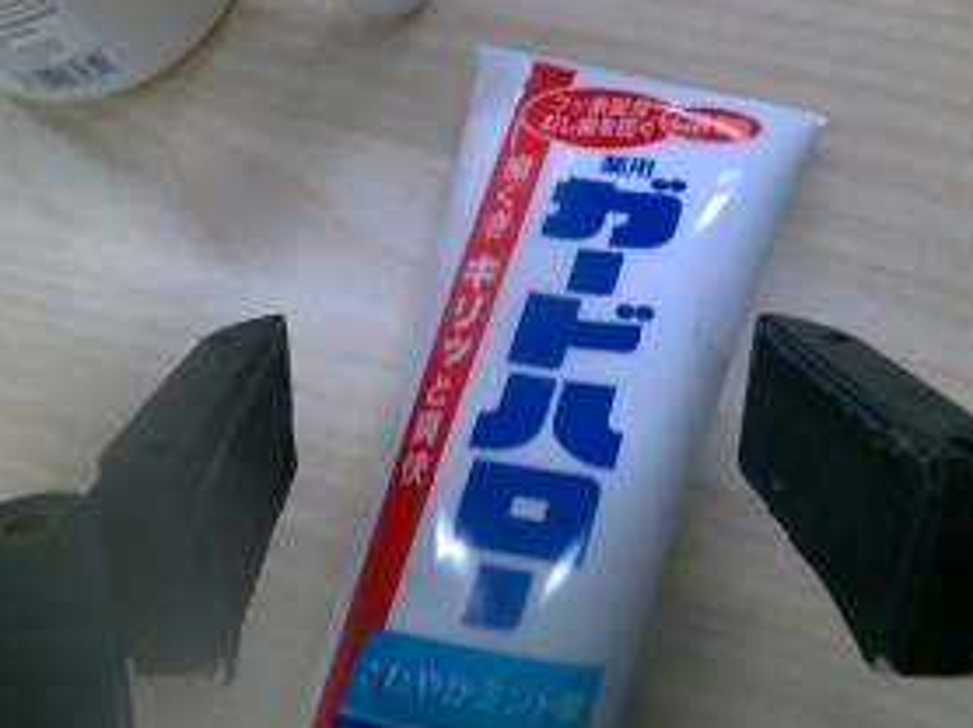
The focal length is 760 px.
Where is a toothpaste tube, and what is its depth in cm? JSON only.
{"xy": [624, 173], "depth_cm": 12.4}
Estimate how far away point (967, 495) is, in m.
0.066
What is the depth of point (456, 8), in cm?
15.4
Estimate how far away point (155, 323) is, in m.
0.147
